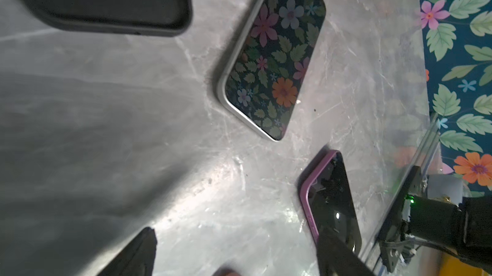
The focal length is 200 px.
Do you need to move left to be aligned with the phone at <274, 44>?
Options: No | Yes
No
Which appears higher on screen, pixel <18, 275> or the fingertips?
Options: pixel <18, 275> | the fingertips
the fingertips
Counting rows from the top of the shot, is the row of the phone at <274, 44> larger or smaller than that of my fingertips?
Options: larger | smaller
smaller
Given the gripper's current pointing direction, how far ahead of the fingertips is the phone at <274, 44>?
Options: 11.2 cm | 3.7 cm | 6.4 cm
11.2 cm
